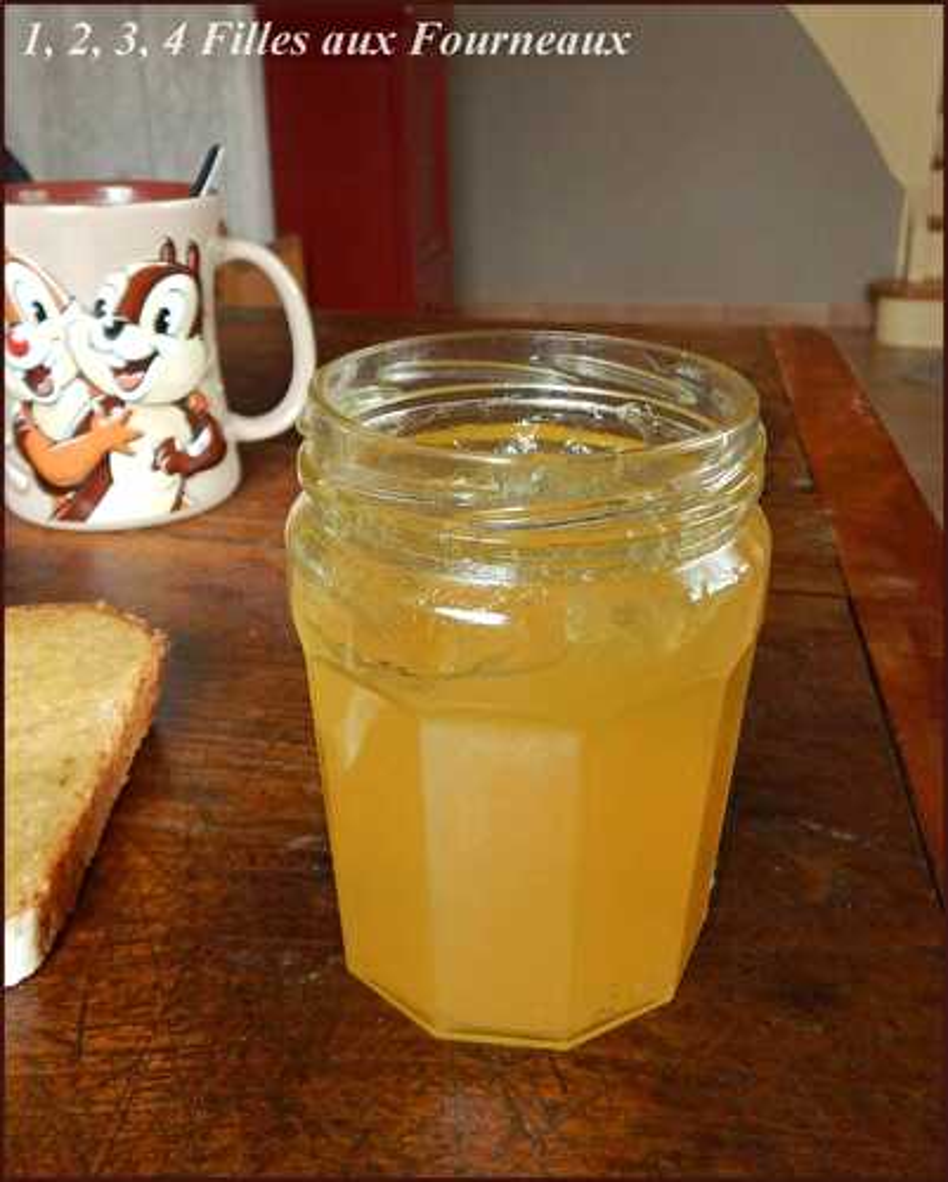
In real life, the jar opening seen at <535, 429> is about 7.9 cm long.
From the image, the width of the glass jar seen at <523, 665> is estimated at 7.0 cm.
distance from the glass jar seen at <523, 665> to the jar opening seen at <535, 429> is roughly 6.7 cm
